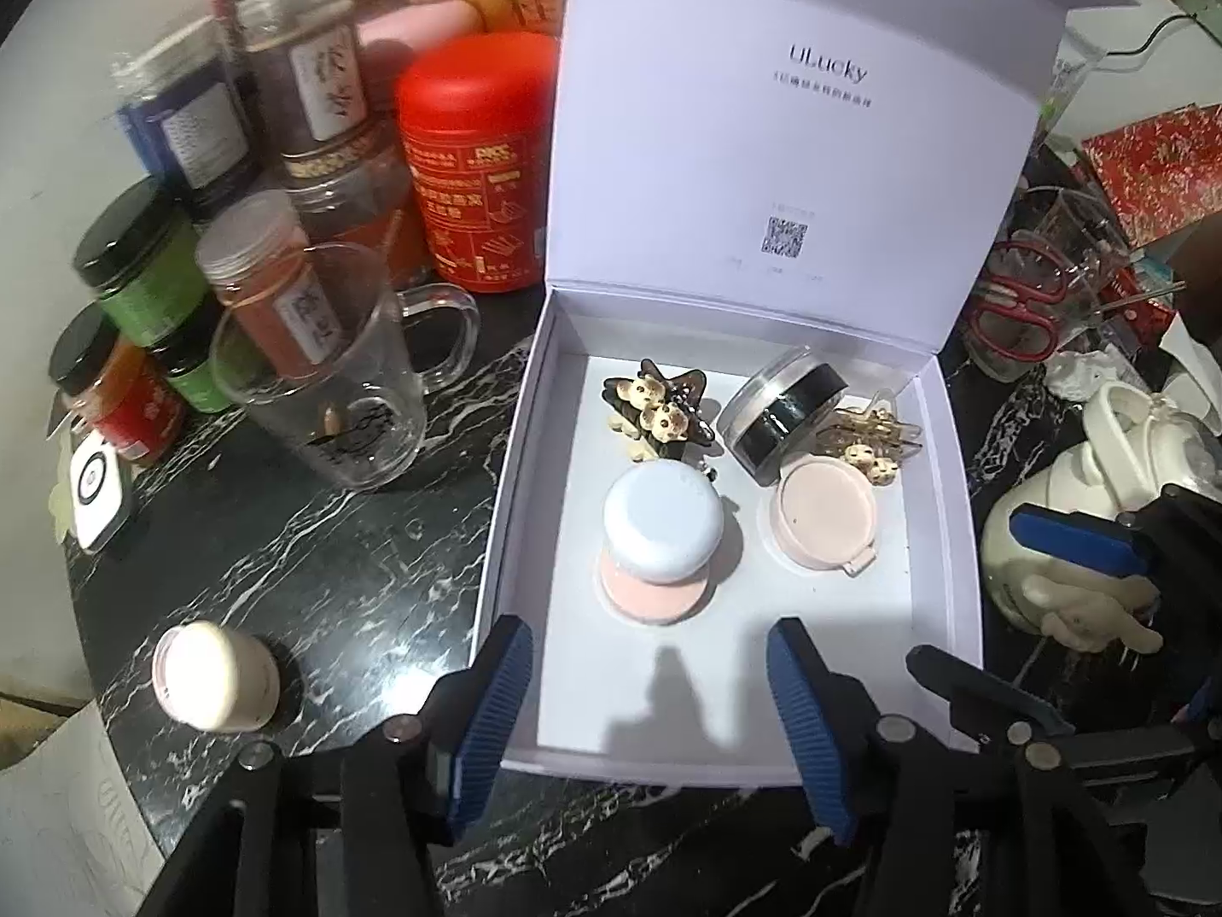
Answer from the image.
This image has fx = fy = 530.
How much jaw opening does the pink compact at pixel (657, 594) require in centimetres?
4.1 centimetres

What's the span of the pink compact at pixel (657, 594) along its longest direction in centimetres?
6.7 centimetres

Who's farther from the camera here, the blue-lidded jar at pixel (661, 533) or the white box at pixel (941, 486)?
the white box

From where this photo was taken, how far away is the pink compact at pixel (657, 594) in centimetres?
21.5 centimetres

